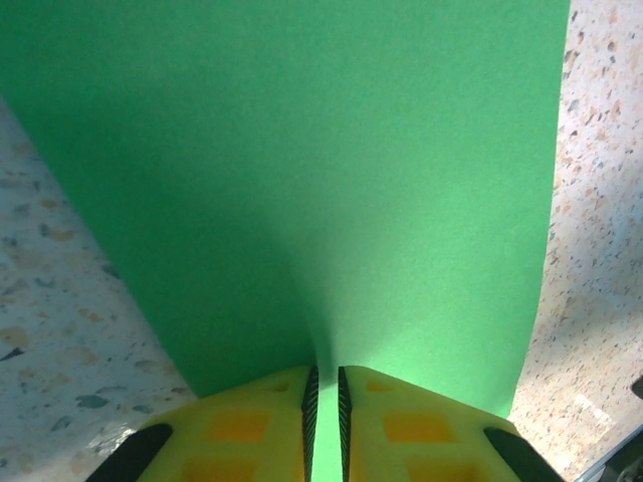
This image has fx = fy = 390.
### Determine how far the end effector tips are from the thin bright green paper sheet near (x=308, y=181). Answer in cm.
Roughly 5.1 cm.

